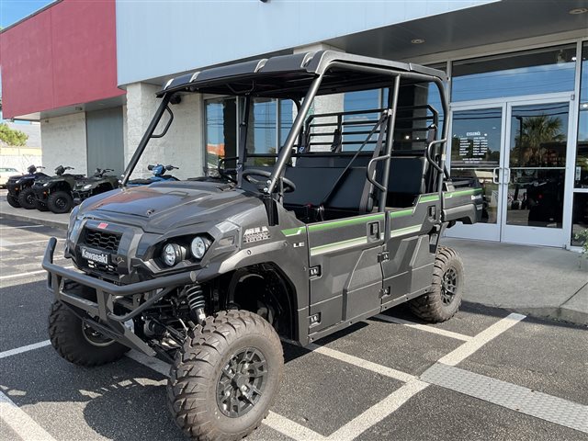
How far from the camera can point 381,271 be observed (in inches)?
150

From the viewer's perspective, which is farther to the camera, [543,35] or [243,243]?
[543,35]

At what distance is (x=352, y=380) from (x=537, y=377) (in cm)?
136

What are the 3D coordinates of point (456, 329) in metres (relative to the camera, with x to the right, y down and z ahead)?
(1.52, 1.02, 4.71)

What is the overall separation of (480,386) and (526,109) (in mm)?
6238

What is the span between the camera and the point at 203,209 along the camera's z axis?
2.91 meters

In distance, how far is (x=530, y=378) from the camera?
144 inches

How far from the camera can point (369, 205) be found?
3818 mm

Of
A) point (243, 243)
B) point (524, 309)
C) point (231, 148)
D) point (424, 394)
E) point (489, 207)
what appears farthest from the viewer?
point (231, 148)

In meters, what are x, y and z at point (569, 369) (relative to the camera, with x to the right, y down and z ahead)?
(2.08, 1.13, 3.81)

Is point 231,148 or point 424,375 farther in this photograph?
point 231,148

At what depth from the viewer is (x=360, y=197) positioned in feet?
13.4

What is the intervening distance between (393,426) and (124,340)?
1.65 m

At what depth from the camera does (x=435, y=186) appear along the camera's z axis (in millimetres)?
4562

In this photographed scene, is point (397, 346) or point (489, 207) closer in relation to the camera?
point (397, 346)

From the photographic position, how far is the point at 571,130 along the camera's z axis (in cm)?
784

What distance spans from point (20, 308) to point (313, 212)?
3.42m

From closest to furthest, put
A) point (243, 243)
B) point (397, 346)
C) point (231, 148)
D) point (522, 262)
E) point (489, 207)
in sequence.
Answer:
1. point (243, 243)
2. point (397, 346)
3. point (522, 262)
4. point (489, 207)
5. point (231, 148)

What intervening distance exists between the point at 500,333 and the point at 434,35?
5.25 meters

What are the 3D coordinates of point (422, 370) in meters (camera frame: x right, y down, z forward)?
(0.97, 1.13, 3.79)

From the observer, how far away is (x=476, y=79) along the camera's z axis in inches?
350

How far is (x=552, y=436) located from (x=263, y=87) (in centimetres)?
328

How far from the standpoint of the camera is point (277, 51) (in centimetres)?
931
